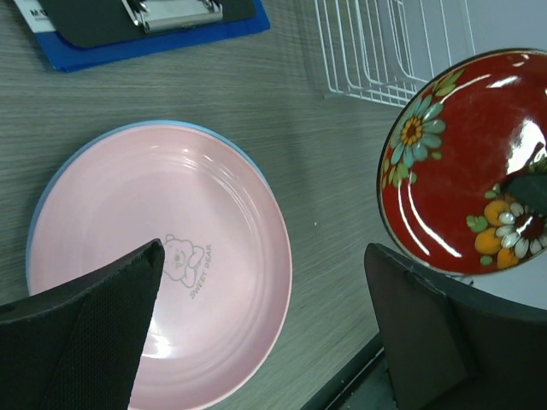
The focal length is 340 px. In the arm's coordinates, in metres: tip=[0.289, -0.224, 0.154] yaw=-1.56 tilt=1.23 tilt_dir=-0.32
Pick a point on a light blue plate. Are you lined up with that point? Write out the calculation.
Light blue plate: pixel (59, 172)
Spot straight below the gripper: (140, 261)
Gap right in the image ≈ -0.064 m
Gap up in the image ≈ 0.048 m
Image right, in the arm's axes = (cos(yaw), sin(yaw)) = (cos(-1.56), sin(-1.56)) = (0.011, -1.000)
Image up, in the arm's axes = (-sin(yaw), cos(yaw)) = (1.000, 0.011)
Move = gap right * image right + gap up * image up = -0.064 * (0.011, -1.000) + 0.048 * (1.000, 0.011) = (0.047, 0.065) m
Goal = tip + move = (0.289, -0.224) + (0.047, 0.065) = (0.336, -0.159) m
Length of the move = sqrt(0.047^2 + 0.065^2) = 0.080 m
Lined up (within 0.02 m)? 0.080 >= 0.02, so no
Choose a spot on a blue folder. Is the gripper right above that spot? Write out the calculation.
Blue folder: pixel (172, 38)
Spot straight below the gripper: (140, 261)
Gap right in the image ≈ 0.005 m
Gap up in the image ≈ 0.187 m
Image right, in the arm's axes = (cos(yaw), sin(yaw)) = (cos(-1.56), sin(-1.56)) = (0.011, -1.000)
Image up, in the arm's axes = (-sin(yaw), cos(yaw)) = (1.000, 0.011)
Move = gap right * image right + gap up * image up = 0.005 * (0.011, -1.000) + 0.187 * (1.000, 0.011) = (0.187, -0.003) m
Goal = tip + move = (0.289, -0.224) + (0.187, -0.003) = (0.476, -0.227) m
Length of the move = sqrt(0.187^2 + (-0.003)^2) = 0.187 m
Lined up (within 0.02 m)? 0.187 >= 0.02, so no
